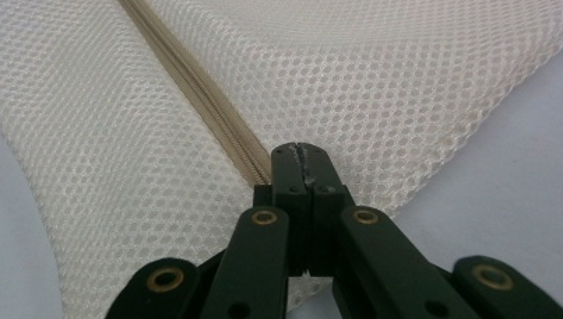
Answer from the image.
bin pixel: not in frame
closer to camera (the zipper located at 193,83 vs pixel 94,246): pixel 94,246
